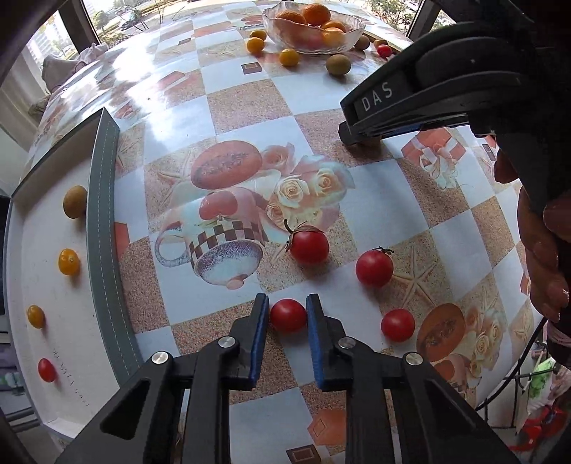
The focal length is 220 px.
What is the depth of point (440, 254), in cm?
14.1
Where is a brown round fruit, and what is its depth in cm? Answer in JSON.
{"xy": [338, 65], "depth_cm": 16.5}
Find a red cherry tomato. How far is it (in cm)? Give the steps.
Position in the image: (288, 316)
Endpoints: (288, 298), (288, 332)
Apparent span = 332 - 298 = 34 px
Actual span: about 1.9 cm
Distance = focal length * actual span / apparent span = 220 * 1.9 / 34 = 12.3 cm
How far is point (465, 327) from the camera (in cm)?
12.6
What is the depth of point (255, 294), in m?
0.129
